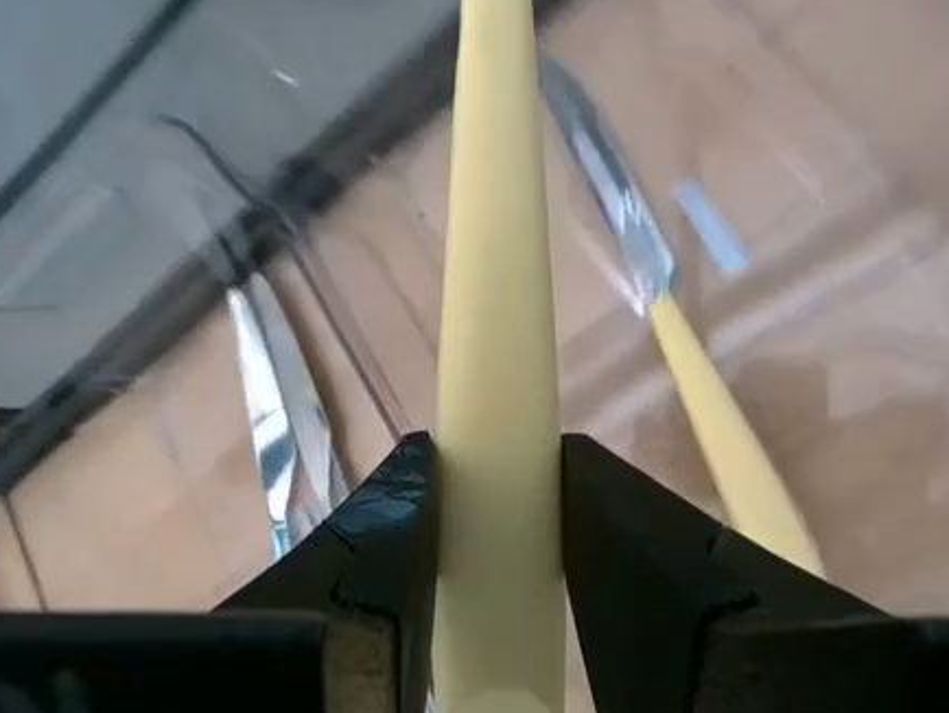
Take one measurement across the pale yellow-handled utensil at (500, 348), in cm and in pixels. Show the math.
Real size ≈ 1.6 cm
Opposite edges: (440, 348), (556, 348)
Size in the image = 556 - 440 = 116 px
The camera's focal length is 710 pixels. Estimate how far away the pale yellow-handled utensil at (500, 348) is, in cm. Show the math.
Depth = focal length * real size / size in the image = 710 * 1.6 / 116 = 9.8 cm
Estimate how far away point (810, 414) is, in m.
0.232
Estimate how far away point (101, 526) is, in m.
0.369
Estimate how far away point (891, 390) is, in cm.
22.2
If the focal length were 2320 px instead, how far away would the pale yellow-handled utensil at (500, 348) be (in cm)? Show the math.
Depth = focal length * real size / size in the image = 2320 * 1.6 / 116 = 32.0 cm
